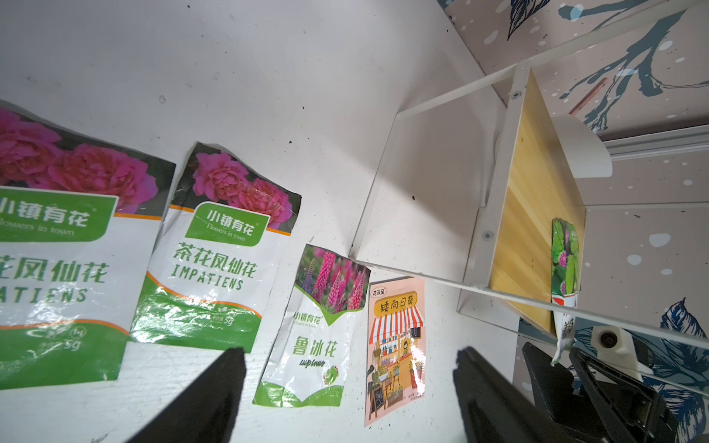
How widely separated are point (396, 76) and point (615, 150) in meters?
0.714

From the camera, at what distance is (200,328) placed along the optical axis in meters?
0.205

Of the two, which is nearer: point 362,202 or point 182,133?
point 182,133

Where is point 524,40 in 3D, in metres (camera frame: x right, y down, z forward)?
(0.354, -0.335, 0.505)

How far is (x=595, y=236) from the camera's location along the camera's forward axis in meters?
0.656

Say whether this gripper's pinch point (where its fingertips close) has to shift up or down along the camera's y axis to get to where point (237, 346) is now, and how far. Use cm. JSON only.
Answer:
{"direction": "down", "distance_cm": 5.8}

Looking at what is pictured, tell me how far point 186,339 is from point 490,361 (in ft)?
1.977

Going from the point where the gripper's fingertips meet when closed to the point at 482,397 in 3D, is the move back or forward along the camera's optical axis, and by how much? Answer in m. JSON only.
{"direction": "back", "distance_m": 0.018}

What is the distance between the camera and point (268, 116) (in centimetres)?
24.1

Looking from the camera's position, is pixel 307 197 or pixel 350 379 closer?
pixel 307 197

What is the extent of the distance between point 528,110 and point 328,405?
1.139 feet

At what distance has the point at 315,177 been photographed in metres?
0.273

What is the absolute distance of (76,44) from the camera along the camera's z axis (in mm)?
162

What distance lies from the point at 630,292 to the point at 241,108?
873 millimetres

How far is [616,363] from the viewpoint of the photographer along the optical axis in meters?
0.308

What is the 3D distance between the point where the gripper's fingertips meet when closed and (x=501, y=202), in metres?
0.160

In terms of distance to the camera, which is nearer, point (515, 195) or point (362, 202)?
point (515, 195)

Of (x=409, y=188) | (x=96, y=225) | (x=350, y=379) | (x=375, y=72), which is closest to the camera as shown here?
(x=96, y=225)

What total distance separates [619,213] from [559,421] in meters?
0.600

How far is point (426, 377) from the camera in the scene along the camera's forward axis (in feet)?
1.318

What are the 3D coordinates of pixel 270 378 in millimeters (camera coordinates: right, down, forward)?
(-78, 147, 241)

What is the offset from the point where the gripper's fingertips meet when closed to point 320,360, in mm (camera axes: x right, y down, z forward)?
(-33, 99, 180)

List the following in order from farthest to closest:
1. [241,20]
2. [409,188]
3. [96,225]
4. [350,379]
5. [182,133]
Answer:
1. [409,188]
2. [350,379]
3. [241,20]
4. [182,133]
5. [96,225]

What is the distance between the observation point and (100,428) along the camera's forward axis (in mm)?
170

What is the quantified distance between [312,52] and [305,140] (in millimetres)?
91

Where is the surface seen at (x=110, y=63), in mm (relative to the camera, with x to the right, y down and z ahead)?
(-166, -99, 172)

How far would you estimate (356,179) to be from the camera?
12.24 inches
